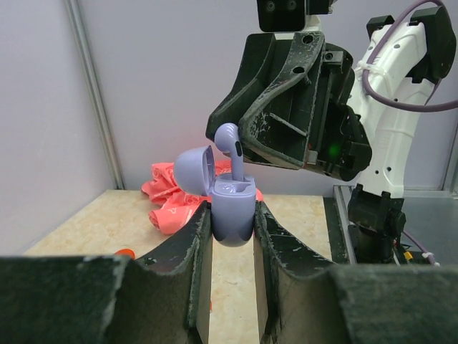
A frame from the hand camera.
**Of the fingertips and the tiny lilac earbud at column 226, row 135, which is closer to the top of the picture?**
The tiny lilac earbud at column 226, row 135

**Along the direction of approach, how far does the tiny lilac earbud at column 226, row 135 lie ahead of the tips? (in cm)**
Approx. 2.3 cm

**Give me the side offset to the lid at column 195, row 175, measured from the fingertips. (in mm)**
Left: 17 mm

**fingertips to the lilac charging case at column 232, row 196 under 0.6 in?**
No

